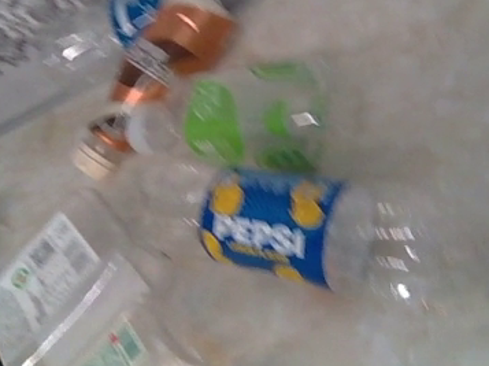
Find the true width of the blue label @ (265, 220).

approx. 49 millimetres

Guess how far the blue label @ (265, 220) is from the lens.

approx. 271 millimetres

